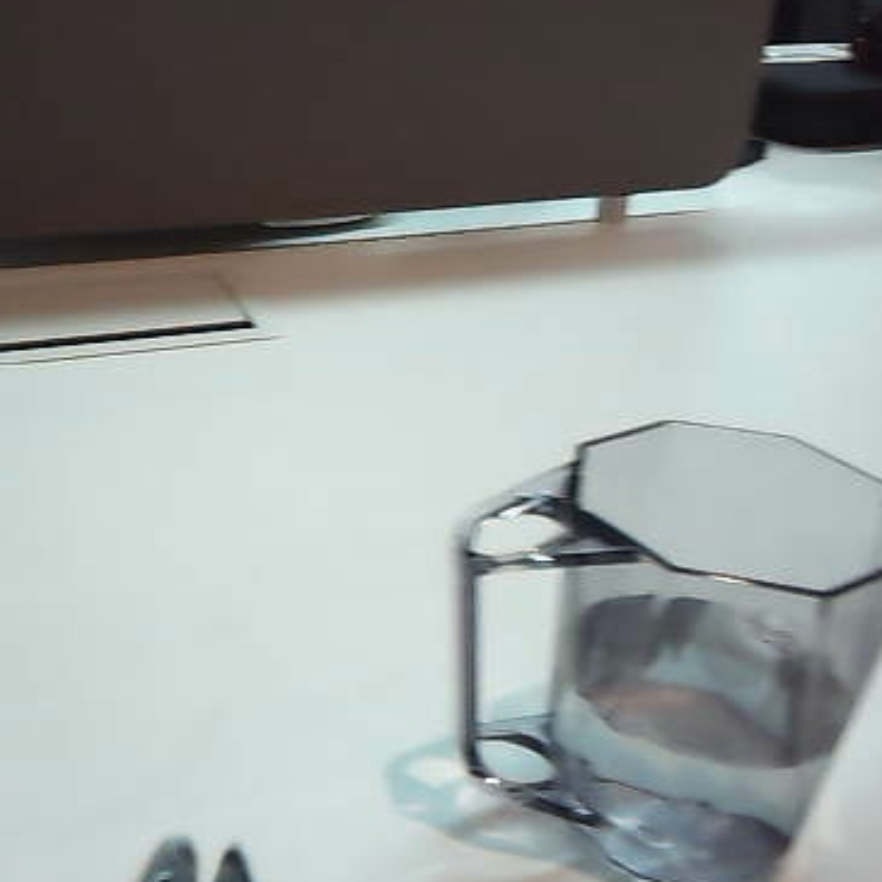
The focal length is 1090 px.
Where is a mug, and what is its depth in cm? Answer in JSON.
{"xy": [716, 721], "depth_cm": 26.2}
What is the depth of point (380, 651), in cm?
37.7
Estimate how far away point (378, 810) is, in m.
0.315
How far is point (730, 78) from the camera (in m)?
0.789
